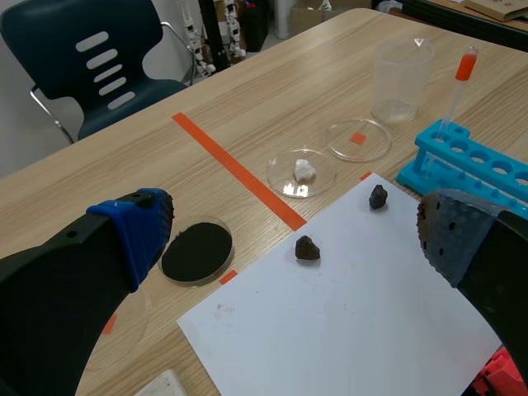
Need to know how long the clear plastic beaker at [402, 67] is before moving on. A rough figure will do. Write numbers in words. eleven centimetres
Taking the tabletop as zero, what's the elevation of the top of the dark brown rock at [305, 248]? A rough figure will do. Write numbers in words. two centimetres
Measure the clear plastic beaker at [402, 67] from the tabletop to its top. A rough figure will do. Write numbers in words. ten centimetres
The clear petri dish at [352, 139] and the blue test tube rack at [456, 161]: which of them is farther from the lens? the clear petri dish
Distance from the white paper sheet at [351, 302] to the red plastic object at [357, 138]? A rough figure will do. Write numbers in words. twenty-five centimetres
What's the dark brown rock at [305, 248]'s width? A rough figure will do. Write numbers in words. two centimetres
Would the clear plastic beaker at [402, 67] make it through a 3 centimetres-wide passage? no
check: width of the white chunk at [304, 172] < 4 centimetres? yes
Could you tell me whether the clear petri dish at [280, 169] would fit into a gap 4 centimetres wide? no
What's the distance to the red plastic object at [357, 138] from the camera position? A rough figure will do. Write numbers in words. forty-seven centimetres
